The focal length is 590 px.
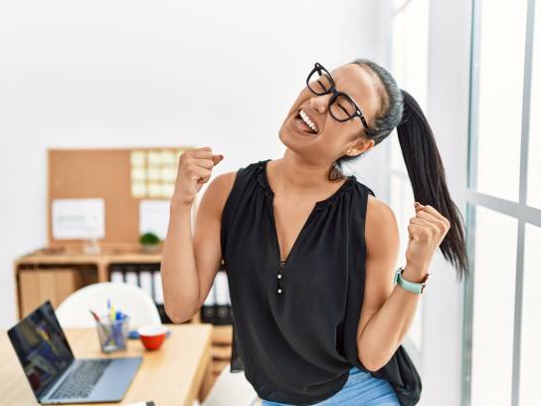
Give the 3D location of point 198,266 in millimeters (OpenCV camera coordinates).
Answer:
(-141, 123, 1152)

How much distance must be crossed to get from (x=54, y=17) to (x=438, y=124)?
8.20ft

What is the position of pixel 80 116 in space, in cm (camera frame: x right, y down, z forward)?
(-109, -49, 340)

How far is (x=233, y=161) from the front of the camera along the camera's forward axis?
3.37 metres

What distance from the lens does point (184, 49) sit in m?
3.31

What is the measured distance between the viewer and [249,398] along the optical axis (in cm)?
179

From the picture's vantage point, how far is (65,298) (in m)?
3.17

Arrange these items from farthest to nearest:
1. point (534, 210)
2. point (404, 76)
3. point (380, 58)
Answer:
point (380, 58) → point (404, 76) → point (534, 210)

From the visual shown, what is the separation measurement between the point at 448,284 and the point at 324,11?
80.4 inches

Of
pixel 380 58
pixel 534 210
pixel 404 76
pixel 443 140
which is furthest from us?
pixel 380 58

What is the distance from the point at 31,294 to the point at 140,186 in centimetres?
82

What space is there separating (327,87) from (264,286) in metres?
0.38

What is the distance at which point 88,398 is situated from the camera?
5.02 feet

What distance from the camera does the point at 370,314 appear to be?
1.13 m

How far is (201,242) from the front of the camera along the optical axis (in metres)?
1.16

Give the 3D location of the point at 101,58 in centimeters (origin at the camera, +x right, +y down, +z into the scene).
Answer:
(-95, -82, 334)

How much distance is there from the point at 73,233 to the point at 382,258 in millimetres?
2682

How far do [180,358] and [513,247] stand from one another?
3.46ft

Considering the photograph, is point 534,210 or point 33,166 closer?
point 534,210

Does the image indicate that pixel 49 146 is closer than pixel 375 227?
No

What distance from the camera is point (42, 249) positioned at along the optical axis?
3413 mm

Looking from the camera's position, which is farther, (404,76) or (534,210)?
(404,76)

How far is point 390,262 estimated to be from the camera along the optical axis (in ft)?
3.71
